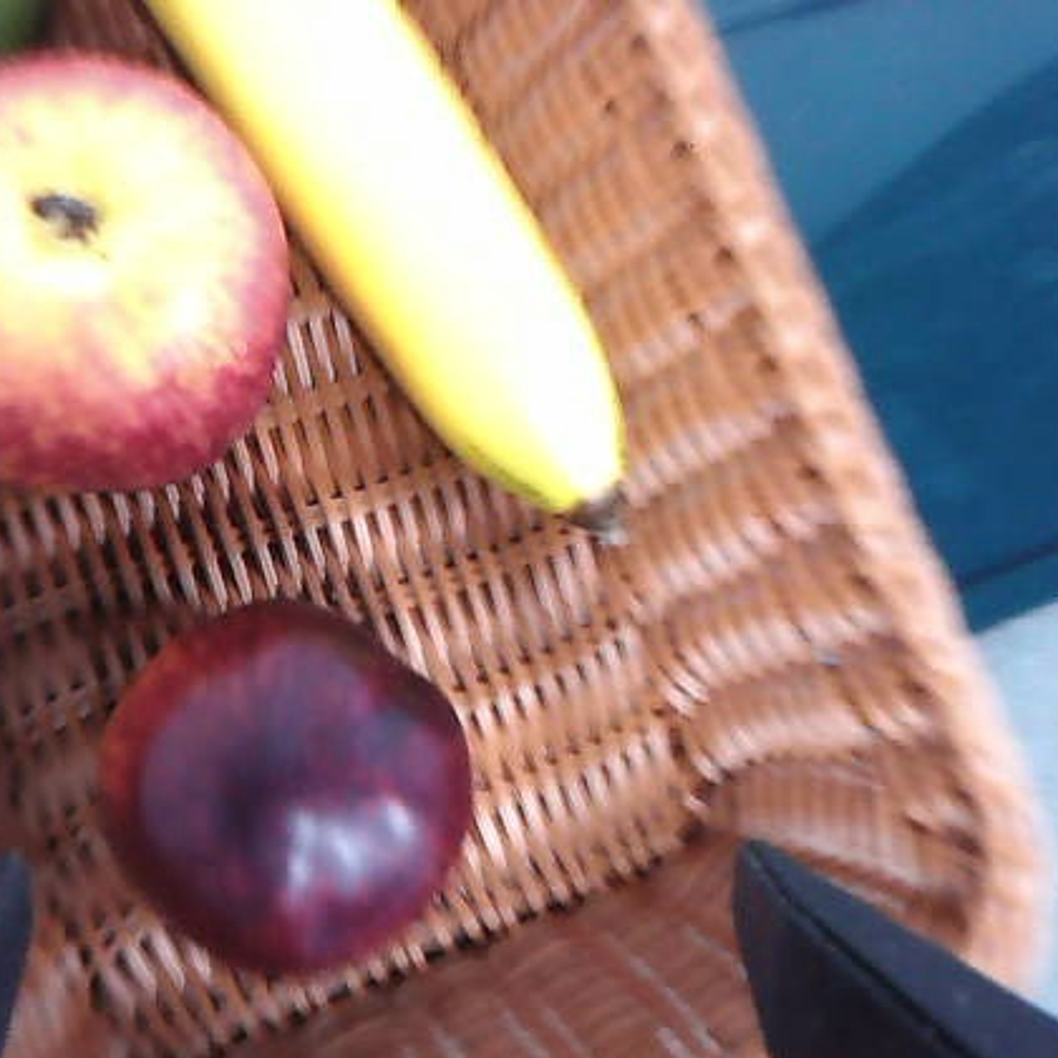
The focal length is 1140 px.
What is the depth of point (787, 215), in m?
0.273
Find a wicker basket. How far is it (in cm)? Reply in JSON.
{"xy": [746, 706], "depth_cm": 22.7}
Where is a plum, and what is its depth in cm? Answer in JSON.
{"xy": [285, 784], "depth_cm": 17.1}
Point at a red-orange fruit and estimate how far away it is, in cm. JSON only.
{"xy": [69, 268], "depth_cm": 17.1}
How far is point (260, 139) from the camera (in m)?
0.211
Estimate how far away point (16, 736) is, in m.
0.224
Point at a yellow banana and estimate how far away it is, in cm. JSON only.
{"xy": [406, 227], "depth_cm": 20.9}
